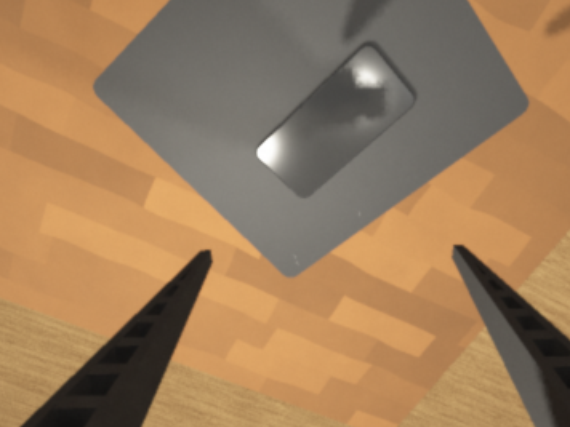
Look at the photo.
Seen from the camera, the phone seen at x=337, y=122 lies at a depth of 32 cm.
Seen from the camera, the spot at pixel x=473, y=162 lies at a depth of 33 cm.
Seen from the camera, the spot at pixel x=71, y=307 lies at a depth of 45 cm.
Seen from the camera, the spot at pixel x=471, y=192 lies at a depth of 35 cm.
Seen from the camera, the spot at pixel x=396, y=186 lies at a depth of 35 cm.
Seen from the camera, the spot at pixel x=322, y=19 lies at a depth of 30 cm.
